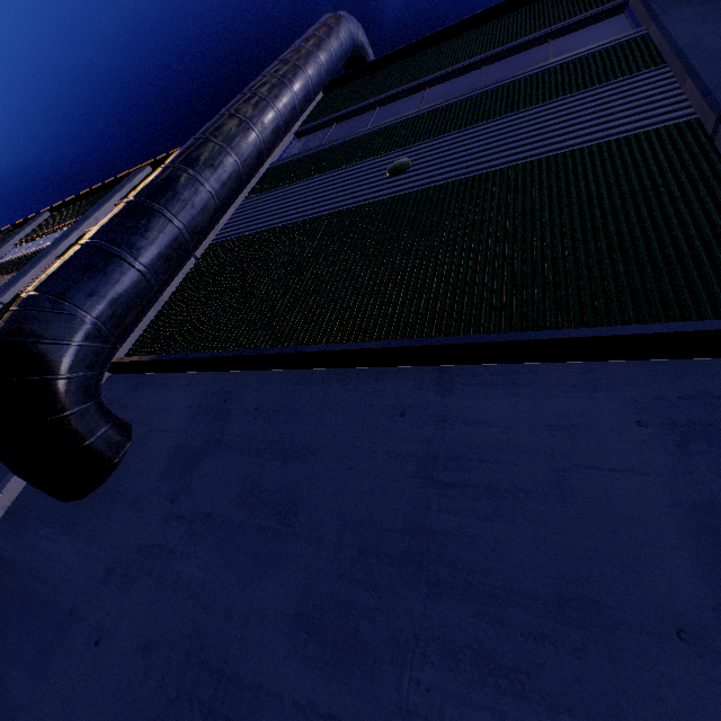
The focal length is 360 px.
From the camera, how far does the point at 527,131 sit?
15.6ft

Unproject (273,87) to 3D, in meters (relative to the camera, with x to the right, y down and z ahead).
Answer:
(-1.57, -4.91, 6.48)

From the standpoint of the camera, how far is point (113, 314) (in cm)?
385

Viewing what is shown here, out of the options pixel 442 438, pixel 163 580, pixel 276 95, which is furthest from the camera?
pixel 276 95

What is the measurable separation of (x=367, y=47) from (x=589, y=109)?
8.24 m

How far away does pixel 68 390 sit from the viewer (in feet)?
11.3

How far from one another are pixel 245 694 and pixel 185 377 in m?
3.20

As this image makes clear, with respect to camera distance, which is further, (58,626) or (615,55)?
(615,55)

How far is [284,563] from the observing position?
2484 millimetres

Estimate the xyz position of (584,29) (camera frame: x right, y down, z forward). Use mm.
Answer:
(3952, -5843, 6371)

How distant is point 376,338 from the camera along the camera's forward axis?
348 centimetres

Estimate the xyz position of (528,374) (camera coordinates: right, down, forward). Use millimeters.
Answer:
(1229, 103, 2631)

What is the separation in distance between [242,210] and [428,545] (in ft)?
23.2

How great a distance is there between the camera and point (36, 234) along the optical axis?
1573 cm

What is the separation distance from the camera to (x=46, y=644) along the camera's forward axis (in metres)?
2.83

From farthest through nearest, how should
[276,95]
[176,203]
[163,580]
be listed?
1. [276,95]
2. [176,203]
3. [163,580]

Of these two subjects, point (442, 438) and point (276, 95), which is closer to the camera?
point (442, 438)

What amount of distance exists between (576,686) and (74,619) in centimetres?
354

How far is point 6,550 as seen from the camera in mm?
3717

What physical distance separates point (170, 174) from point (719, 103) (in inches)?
235

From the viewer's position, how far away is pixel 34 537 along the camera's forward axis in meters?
3.66

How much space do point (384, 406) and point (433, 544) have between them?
1.10 metres
